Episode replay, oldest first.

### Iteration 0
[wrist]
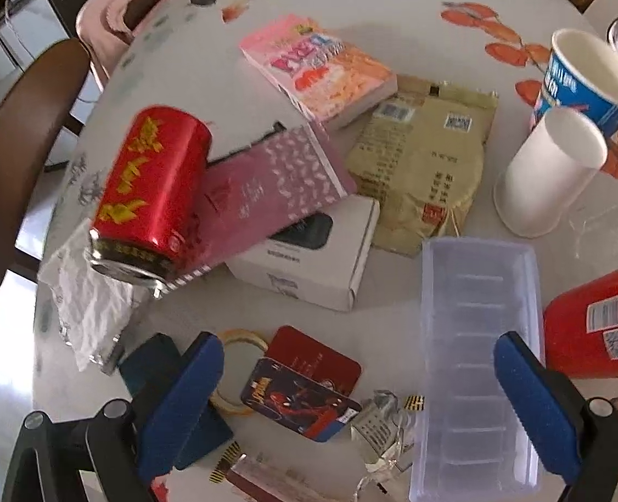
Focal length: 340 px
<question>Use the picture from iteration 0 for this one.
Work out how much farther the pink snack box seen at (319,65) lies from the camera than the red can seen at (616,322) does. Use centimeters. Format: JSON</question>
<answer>{"answer_cm": 17.0}</answer>
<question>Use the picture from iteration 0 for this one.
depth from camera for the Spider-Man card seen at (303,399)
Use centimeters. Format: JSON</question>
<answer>{"answer_cm": 19.9}</answer>

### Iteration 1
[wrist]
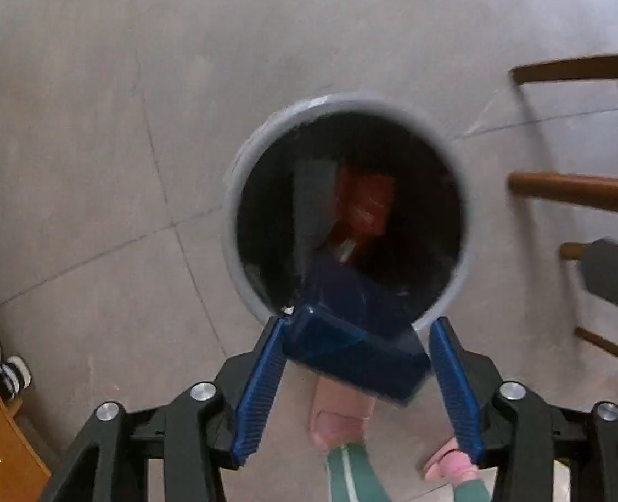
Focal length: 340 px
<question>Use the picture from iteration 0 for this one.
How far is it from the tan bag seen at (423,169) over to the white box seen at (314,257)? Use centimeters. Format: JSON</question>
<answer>{"answer_cm": 10.9}</answer>
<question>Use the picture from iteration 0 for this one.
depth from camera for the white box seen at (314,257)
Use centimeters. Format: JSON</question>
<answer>{"answer_cm": 20.8}</answer>
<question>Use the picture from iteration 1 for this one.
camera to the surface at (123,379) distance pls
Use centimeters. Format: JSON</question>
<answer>{"answer_cm": 54.9}</answer>
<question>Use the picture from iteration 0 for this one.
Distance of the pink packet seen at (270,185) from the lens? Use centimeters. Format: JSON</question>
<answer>{"answer_cm": 22.5}</answer>
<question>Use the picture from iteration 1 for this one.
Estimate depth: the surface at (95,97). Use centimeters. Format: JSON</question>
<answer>{"answer_cm": 47.1}</answer>
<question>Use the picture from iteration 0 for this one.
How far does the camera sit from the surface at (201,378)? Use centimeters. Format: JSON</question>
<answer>{"answer_cm": 9.6}</answer>
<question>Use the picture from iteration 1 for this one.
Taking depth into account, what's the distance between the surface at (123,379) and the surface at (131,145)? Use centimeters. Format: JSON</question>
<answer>{"answer_cm": 42.0}</answer>
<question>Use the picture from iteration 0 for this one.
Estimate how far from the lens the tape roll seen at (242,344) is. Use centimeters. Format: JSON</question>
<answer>{"answer_cm": 22.7}</answer>
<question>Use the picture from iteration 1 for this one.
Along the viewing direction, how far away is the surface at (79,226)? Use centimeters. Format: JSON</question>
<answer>{"answer_cm": 50.3}</answer>
